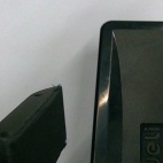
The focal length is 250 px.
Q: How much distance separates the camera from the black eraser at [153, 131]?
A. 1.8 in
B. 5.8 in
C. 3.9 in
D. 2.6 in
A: C. 3.9 in
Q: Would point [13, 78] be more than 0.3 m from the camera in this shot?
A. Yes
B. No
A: B. No
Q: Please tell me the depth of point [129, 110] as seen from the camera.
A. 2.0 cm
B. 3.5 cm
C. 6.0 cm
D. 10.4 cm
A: D. 10.4 cm
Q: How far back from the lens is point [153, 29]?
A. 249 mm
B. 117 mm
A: B. 117 mm
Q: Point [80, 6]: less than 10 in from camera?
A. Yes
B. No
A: A. Yes
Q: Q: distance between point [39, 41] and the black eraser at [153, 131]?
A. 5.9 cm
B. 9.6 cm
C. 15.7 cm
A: B. 9.6 cm
